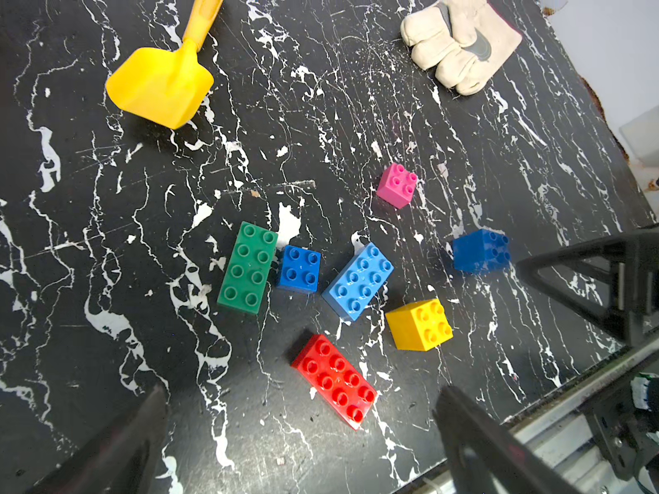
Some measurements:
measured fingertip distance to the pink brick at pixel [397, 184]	236 millimeters
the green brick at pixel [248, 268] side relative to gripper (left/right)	left
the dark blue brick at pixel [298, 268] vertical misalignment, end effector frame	down 31 millimeters
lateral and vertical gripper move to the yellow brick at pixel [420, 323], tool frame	right 96 millimeters / down 69 millimeters
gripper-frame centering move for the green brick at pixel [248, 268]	left 42 millimeters / down 25 millimeters
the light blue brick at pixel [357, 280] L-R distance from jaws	right 47 millimeters
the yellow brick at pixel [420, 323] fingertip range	164 millimeters
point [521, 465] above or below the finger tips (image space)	below
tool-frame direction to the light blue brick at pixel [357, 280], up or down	down
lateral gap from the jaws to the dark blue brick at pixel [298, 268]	left 4 millimeters
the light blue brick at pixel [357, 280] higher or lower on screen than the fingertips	higher
